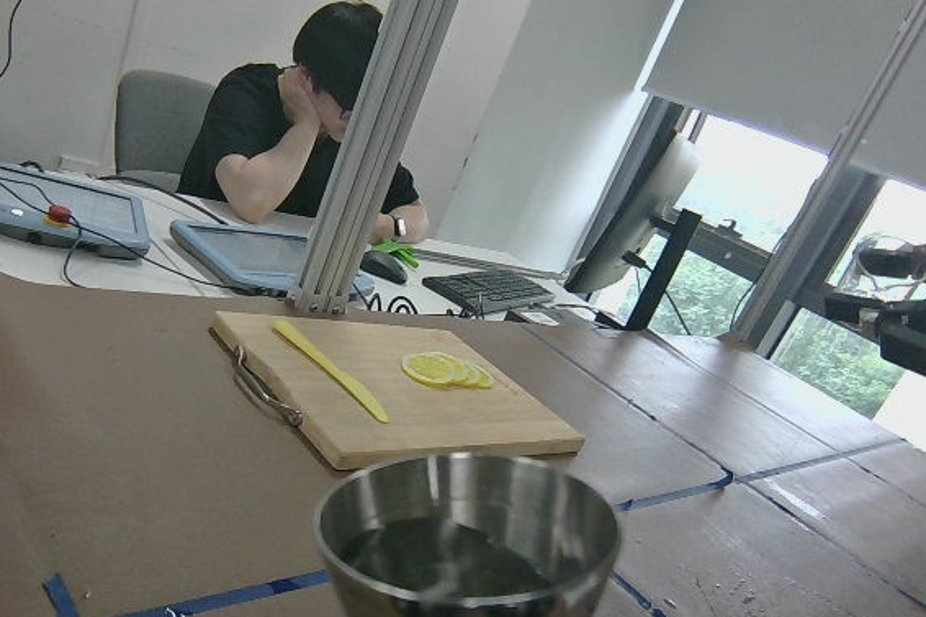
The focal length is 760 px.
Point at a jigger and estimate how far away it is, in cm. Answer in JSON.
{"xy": [467, 604], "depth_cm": 18.1}
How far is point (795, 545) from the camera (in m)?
0.81
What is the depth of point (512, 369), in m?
0.97
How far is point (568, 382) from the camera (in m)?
1.01
